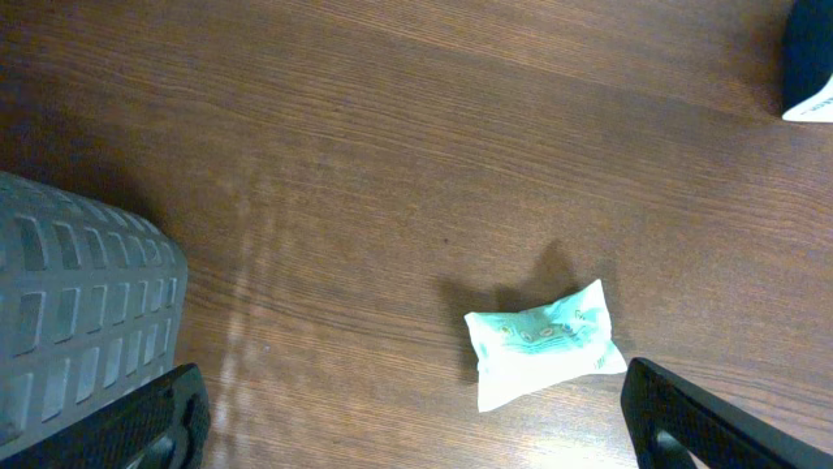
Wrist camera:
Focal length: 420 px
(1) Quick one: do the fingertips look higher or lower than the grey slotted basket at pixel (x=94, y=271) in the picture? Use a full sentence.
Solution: The fingertips are lower in the picture.
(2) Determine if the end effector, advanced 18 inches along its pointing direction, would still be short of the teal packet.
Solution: no
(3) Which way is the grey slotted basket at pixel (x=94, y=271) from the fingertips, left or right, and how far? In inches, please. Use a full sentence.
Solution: The arm's lateral step to align the jaws with the grey slotted basket is 6.8 inches to the left.
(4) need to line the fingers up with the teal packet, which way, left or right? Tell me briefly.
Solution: Measured against the claw, the teal packet lies right.
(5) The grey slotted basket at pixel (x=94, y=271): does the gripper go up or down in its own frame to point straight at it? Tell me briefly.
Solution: You'd move down.
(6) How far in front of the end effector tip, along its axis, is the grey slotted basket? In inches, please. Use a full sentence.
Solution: The forward distance from the fingertips along the gripper's axis to the grey slotted basket is 4.8 inches.
